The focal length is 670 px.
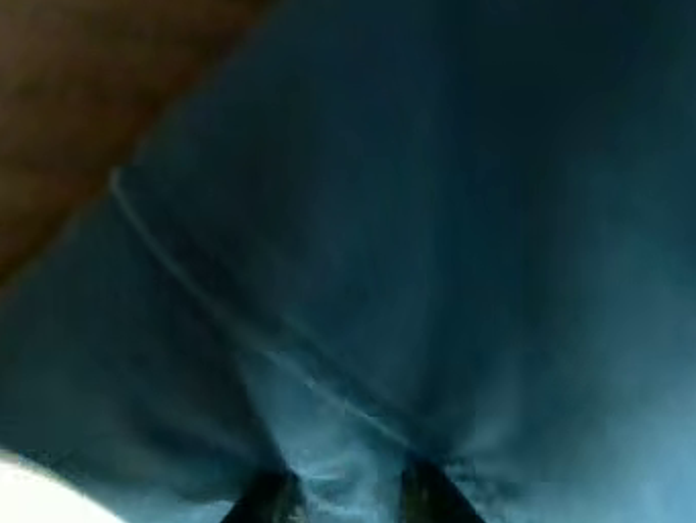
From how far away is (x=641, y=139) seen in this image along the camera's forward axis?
0.09 metres

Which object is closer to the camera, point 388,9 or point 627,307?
point 388,9

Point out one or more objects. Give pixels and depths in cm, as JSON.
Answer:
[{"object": "navy fabric", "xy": [611, 201], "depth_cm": 9.6}]

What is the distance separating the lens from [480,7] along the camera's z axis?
0.08 metres

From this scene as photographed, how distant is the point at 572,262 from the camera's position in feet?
0.33

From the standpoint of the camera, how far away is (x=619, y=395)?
4.71 inches

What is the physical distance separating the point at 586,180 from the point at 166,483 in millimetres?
79

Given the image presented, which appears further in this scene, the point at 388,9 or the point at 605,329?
the point at 605,329

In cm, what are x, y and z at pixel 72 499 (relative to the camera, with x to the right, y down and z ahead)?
(-4.6, 4.0, 11.0)

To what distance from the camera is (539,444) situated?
0.12 meters

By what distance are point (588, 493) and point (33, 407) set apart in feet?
0.34

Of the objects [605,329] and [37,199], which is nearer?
[37,199]

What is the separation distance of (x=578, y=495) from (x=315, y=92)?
0.10 metres

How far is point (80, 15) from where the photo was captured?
0.07 m

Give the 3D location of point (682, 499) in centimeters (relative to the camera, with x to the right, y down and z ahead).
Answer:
(7.3, 5.2, 14.3)

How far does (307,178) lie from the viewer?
0.275 ft

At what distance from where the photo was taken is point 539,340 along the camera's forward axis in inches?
4.24

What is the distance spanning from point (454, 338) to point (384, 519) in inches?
1.50
